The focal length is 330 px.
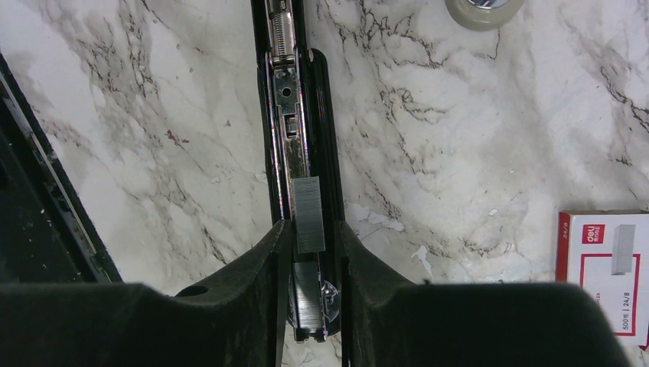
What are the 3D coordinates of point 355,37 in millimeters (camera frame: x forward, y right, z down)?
(173, 15, -77)

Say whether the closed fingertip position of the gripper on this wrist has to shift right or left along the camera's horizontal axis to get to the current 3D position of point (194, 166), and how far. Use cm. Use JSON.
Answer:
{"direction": "left", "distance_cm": 7.2}

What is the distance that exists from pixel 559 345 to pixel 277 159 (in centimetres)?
13.8

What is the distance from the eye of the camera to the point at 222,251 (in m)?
0.20

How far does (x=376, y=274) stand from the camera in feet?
0.28

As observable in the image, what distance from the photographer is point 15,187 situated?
20.9 centimetres

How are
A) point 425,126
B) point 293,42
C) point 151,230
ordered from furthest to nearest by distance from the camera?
point 151,230 > point 425,126 > point 293,42

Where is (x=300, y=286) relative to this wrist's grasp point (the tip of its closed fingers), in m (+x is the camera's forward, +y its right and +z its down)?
(0.006, -0.007, 0.028)

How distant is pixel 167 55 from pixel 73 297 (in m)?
0.19

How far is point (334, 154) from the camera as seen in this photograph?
173 millimetres

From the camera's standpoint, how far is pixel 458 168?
176 mm

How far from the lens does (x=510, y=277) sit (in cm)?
18.0

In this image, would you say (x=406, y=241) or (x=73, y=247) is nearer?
(x=406, y=241)

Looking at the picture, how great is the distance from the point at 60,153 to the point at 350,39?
7.34 inches

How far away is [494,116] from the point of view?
17.0 centimetres

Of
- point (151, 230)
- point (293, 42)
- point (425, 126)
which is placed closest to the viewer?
point (293, 42)

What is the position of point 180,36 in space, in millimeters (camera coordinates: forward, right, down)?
(183, -81, -83)

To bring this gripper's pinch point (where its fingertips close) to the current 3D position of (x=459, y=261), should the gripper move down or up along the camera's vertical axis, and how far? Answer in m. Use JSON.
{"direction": "down", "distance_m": 0.023}

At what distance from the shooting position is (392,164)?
0.18 m

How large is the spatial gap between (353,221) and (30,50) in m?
0.21

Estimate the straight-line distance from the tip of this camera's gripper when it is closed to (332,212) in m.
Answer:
0.02

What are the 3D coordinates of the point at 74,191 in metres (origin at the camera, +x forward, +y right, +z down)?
(0.204, -0.157, 0.004)

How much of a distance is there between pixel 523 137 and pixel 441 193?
0.05m

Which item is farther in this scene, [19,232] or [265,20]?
[19,232]

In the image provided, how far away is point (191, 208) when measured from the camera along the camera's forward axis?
7.70 inches

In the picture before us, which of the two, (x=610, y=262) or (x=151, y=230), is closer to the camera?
(x=610, y=262)

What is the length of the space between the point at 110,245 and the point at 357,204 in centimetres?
15.6
